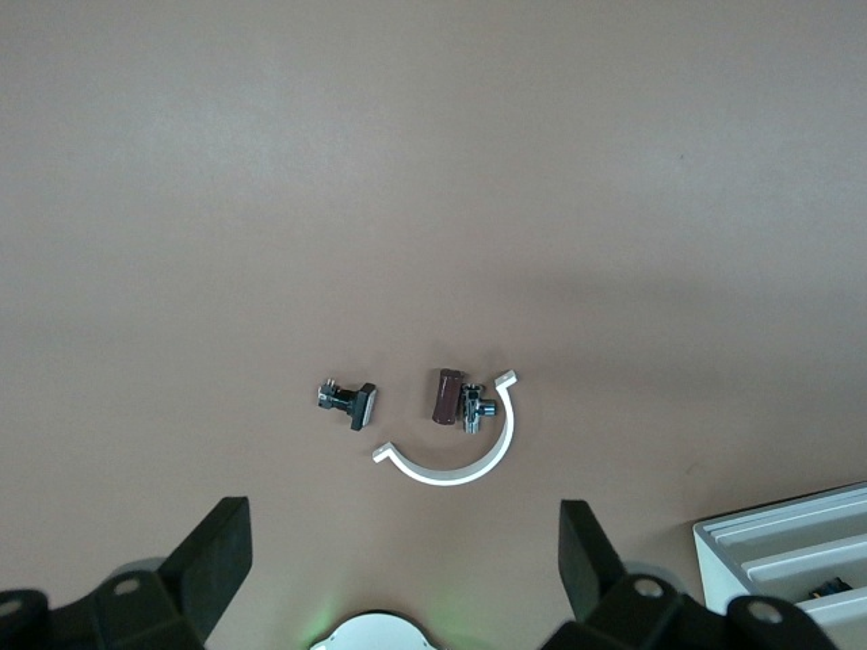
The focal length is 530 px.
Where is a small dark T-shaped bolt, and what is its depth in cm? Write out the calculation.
Location: (348, 402)
Edges: (317, 402), (372, 407)
Size in pixels = sqrt((372 - 317)**2 + (407 - 402)**2) = 55 px
Real size ~ 6.6 cm
Distance from the camera = focal length * real size / size in pixels = 530 * 6.6 / 55 = 63.6 cm
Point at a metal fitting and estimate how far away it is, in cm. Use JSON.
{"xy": [473, 406], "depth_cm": 61.8}
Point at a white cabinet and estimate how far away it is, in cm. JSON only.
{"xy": [791, 540], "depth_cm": 65.5}
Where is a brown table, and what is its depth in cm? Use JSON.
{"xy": [408, 176], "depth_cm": 57.6}
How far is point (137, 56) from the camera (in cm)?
54.2
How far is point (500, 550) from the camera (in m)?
0.69
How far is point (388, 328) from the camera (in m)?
0.62
